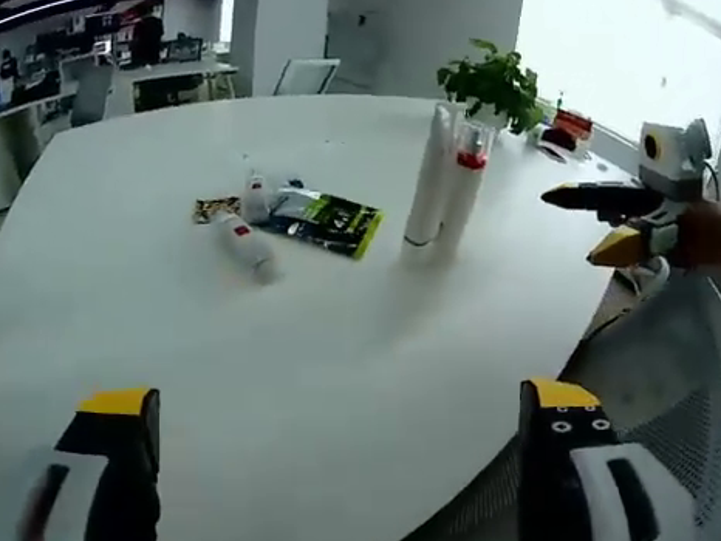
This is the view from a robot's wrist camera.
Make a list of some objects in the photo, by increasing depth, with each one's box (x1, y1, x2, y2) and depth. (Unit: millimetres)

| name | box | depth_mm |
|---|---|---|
| white cylindrical tube | [435, 121, 497, 260] | 320 |
| white bottle | [212, 210, 277, 284] | 329 |
| white cylindrical tube | [404, 104, 455, 247] | 336 |
| white bottle | [240, 172, 274, 224] | 420 |
| green potted plant | [436, 39, 543, 134] | 866 |
| gray mesh chair | [274, 59, 340, 96] | 1275 |
| gray mesh chair | [71, 65, 113, 127] | 1482 |
| computer monitor | [166, 36, 203, 62] | 3081 |

